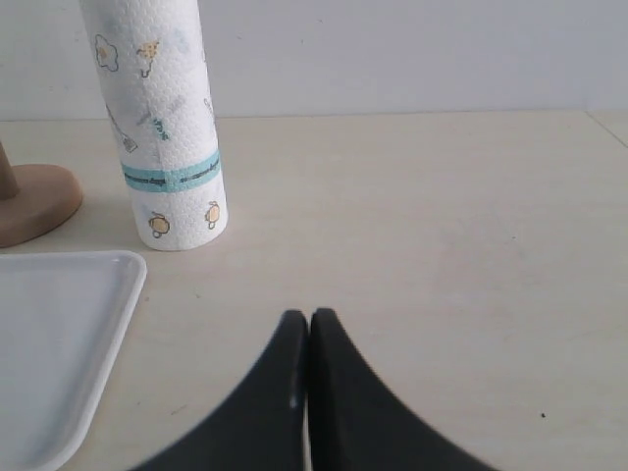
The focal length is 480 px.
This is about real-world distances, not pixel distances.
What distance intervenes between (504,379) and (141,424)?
9.03 inches

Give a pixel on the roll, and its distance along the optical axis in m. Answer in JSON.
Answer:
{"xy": [162, 118], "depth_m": 0.362}

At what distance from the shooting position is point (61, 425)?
294 mm

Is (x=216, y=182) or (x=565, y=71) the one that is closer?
(x=216, y=182)

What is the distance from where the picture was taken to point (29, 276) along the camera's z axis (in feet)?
1.326

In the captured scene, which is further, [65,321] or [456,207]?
[456,207]

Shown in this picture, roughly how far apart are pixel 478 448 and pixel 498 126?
448 millimetres

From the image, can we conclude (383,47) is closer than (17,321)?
No

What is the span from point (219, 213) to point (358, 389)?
0.367 metres

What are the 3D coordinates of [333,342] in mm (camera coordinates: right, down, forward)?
(4, 26, 98)

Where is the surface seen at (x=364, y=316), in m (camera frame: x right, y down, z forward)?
(0.039, 0.075, 0.361)

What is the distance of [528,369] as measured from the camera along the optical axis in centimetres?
32.1

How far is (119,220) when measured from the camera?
1.544ft

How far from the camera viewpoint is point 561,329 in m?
0.347

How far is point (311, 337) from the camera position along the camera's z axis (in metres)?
0.102

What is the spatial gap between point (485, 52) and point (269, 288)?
16.76 inches

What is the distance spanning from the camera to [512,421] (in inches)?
11.45

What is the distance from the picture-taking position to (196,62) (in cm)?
36.3
